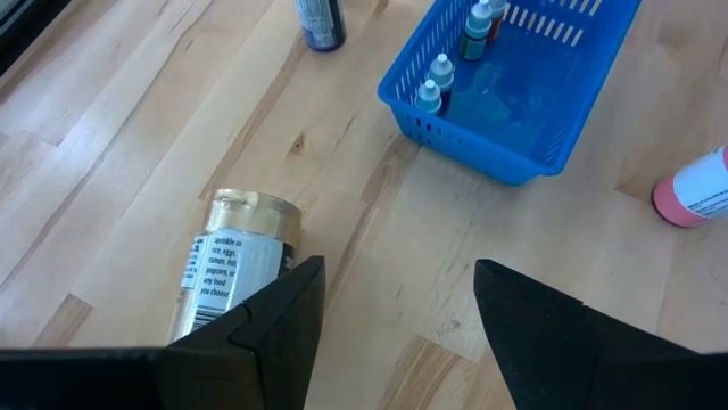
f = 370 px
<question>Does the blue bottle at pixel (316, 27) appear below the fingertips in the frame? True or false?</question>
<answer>false</answer>
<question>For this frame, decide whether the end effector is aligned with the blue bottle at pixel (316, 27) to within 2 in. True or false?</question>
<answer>false</answer>
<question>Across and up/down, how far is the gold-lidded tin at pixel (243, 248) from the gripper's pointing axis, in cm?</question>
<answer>left: 7.5, then down: 3.1</answer>
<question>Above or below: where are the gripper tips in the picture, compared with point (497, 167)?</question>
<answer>below</answer>
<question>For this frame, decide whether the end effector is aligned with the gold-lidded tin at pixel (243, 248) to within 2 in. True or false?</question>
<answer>false</answer>
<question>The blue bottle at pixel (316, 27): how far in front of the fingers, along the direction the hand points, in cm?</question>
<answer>21.2</answer>
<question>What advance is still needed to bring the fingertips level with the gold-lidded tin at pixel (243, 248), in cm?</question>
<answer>7.8</answer>
